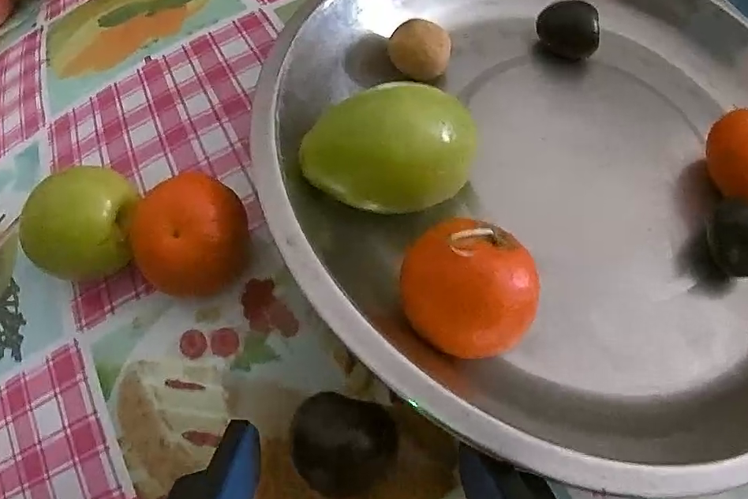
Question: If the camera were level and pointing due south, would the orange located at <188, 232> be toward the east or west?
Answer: east

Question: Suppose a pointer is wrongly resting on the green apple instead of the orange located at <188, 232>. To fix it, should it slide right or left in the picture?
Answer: right

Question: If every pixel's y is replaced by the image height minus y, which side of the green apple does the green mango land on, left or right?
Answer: right

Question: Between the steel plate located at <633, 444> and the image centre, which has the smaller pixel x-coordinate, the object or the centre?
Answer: the centre

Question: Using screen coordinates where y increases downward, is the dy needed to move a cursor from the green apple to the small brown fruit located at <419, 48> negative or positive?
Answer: negative

